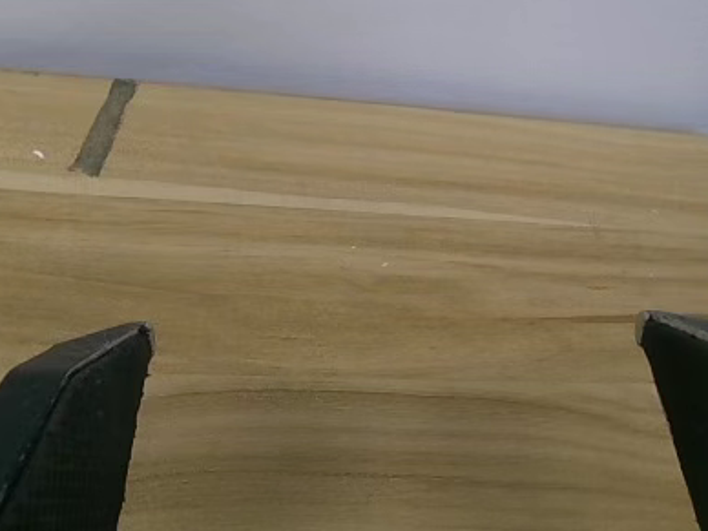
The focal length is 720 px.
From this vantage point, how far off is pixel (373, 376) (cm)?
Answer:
~17.2 cm
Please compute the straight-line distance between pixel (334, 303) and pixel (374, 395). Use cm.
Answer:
~3.0 cm
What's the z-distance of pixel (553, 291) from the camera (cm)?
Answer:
~20.6 cm
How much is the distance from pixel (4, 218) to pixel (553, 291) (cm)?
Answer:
~15.6 cm
